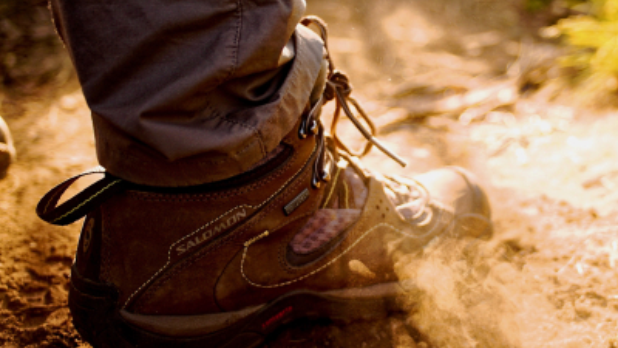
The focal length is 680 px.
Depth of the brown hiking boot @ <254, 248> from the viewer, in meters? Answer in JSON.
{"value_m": 0.424}
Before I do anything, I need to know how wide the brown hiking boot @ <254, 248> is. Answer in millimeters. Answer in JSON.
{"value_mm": 99}
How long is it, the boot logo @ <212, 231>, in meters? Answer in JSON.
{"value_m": 0.049}
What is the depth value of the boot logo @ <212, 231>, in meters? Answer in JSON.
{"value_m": 0.407}
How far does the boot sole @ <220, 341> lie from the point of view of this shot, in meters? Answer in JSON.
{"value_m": 0.428}
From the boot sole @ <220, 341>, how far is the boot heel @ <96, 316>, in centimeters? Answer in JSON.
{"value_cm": 7.6}
